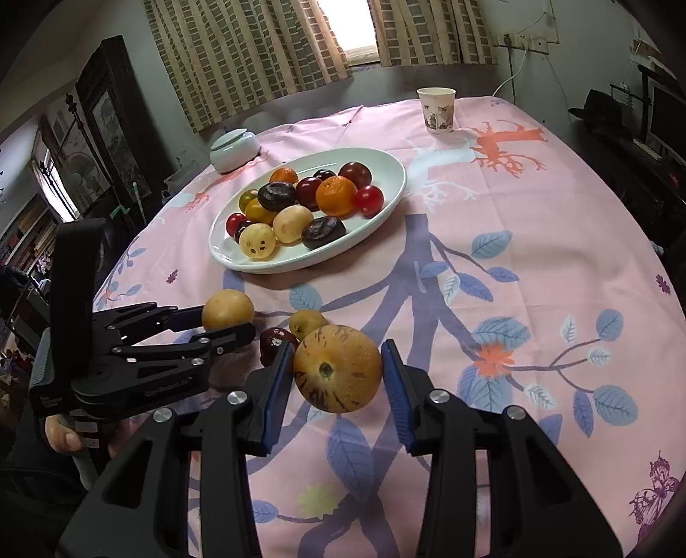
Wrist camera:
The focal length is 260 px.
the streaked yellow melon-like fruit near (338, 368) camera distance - 4.1 inches
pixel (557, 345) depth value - 5.1 inches
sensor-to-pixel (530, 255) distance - 7.2 inches
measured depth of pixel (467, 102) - 19.6 inches
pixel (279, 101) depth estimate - 41.9 inches
